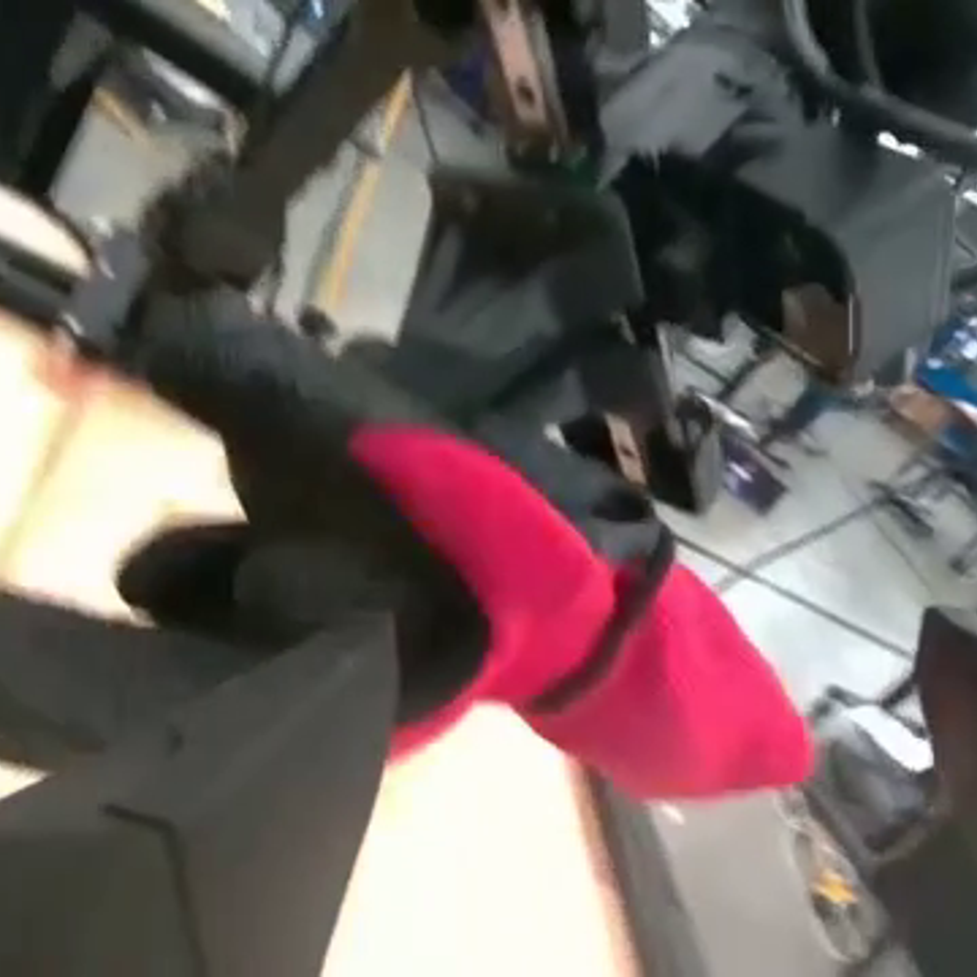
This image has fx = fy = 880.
[request] Does the glove lie on the left-hand or right-hand side of the gripper?
[reply] Left.
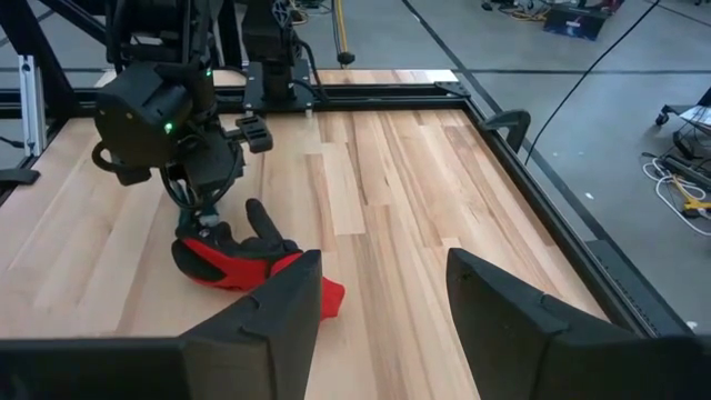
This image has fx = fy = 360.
[request] Does the glove at (x=226, y=265) lie on the left-hand or right-hand side of the gripper?
[reply] Left.
